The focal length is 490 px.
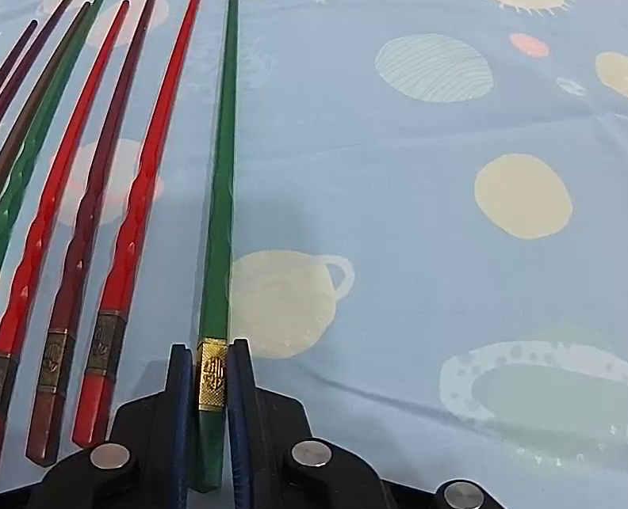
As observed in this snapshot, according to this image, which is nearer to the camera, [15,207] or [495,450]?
[495,450]

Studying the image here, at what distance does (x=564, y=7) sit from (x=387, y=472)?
0.811ft

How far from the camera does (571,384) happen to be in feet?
0.403

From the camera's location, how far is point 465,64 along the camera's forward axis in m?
0.193

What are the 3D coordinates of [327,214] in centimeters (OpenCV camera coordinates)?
(0.4, -1.2, 15.5)

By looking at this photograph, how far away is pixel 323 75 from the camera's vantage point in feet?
0.626

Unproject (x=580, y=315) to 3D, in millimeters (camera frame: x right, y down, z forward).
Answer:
(82, 18, 133)

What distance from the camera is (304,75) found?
19.1 cm

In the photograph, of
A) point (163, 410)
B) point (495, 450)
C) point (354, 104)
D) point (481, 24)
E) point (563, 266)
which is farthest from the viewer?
point (481, 24)

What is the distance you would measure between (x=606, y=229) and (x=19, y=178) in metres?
0.217

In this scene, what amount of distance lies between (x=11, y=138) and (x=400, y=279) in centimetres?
16.6

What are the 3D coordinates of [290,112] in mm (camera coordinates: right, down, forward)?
(-8, -54, 180)

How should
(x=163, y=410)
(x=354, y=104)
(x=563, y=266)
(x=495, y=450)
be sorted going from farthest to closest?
(x=354, y=104)
(x=563, y=266)
(x=495, y=450)
(x=163, y=410)

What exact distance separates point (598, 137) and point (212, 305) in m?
0.159

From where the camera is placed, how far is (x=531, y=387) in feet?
0.404

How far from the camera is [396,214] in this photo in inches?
6.06

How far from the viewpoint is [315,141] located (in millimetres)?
172

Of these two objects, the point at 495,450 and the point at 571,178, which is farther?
the point at 571,178

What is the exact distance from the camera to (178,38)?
0.206 meters

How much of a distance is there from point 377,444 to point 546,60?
0.589ft

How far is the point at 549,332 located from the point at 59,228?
162 mm

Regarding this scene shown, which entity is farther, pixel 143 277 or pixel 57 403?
pixel 143 277

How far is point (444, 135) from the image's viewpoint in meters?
0.171
